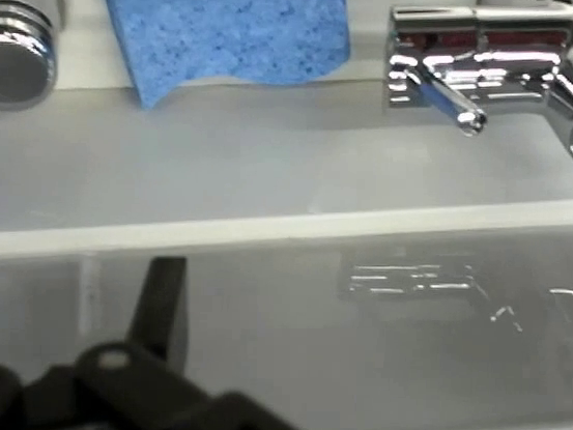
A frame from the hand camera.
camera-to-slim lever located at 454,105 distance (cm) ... 32.9
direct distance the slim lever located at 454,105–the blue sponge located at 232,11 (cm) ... 10.9
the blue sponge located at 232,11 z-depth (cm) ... 34.8
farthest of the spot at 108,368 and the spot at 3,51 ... spot at 3,51
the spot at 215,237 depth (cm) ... 32.7
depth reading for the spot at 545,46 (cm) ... 32.0
